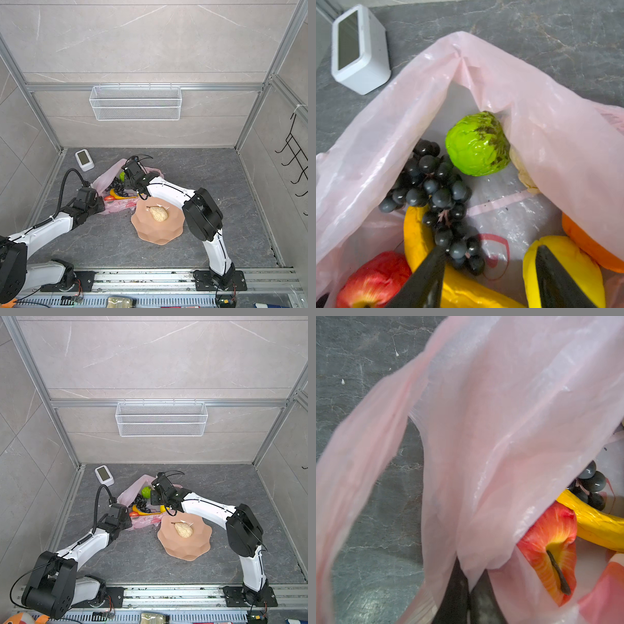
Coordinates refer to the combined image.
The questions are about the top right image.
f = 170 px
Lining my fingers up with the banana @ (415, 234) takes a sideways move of 8.4cm to the left.
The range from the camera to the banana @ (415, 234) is 19.8cm.
